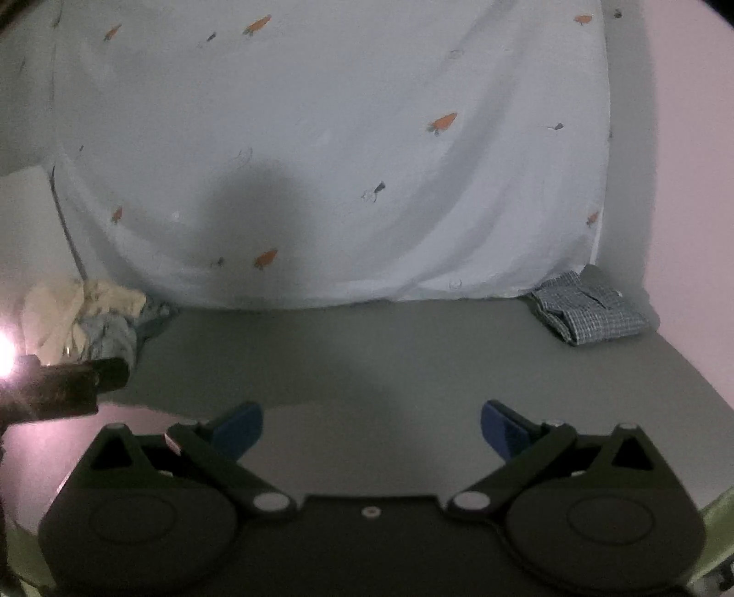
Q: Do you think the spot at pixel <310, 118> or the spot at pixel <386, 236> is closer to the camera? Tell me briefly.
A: the spot at pixel <310, 118>
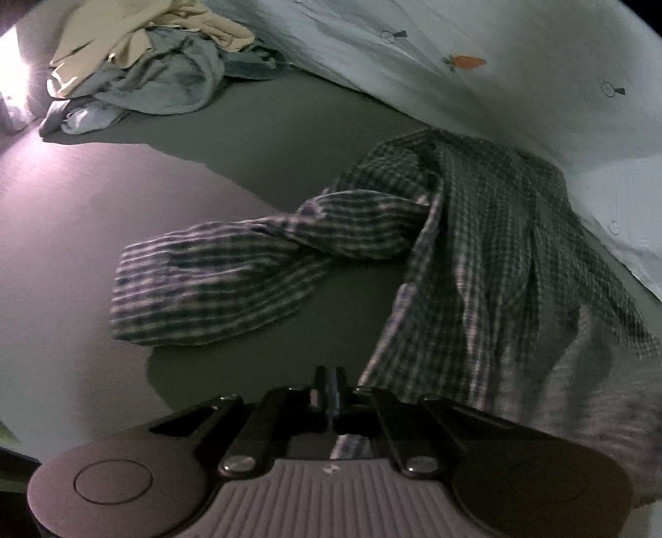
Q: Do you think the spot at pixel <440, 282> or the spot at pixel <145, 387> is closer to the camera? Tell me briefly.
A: the spot at pixel <145, 387>
